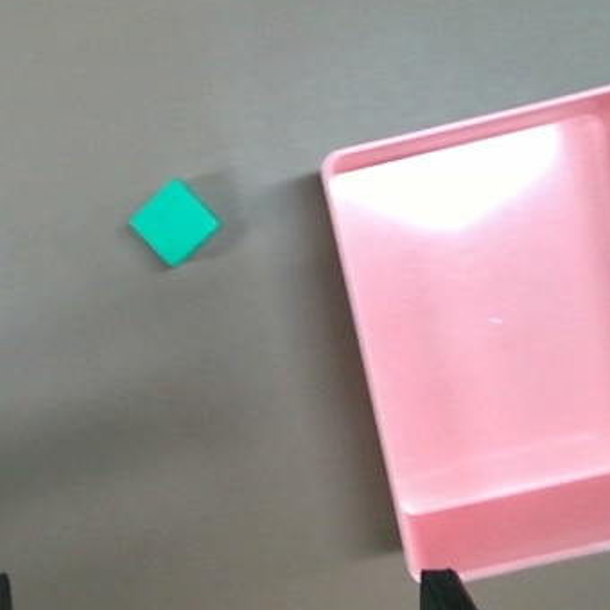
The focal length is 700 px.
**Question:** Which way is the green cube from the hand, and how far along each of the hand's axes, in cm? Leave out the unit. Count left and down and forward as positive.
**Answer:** +5.0, -9.4, +37.3

